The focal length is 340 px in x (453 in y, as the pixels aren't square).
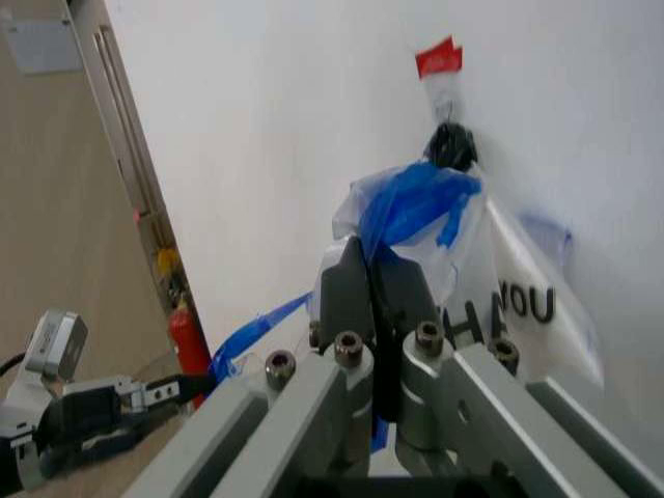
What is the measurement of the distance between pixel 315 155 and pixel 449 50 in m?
0.25

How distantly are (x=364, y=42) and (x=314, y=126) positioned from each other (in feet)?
0.44

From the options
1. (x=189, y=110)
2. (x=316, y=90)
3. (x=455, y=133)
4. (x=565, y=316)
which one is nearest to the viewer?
(x=565, y=316)

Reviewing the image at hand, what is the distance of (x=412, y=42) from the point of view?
45.1 cm

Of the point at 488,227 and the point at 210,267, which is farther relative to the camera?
the point at 210,267

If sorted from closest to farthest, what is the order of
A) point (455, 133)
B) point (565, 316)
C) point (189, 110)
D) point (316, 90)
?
point (565, 316)
point (455, 133)
point (316, 90)
point (189, 110)

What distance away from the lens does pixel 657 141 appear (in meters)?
0.34

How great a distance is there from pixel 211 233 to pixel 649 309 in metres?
0.80

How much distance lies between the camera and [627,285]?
0.38m

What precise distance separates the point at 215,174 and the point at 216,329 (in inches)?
13.66

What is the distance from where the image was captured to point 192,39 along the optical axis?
688mm

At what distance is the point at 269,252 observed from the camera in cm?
72.7

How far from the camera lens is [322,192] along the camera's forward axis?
1.981ft

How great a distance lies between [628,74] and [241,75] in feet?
1.87

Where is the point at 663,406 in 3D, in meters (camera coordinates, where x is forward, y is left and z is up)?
(0.393, -0.394, -0.136)

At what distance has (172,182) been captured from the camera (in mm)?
869

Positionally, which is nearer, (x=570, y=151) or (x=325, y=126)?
(x=570, y=151)

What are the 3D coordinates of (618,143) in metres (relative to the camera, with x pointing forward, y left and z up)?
(0.357, -0.312, 0.087)

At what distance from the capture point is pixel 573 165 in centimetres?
38.5

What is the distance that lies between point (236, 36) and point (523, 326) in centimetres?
58.7

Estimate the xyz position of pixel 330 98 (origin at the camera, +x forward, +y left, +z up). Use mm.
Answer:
(544, -3, 187)

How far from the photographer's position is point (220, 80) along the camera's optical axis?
67.4cm

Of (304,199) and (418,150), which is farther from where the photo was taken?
(304,199)
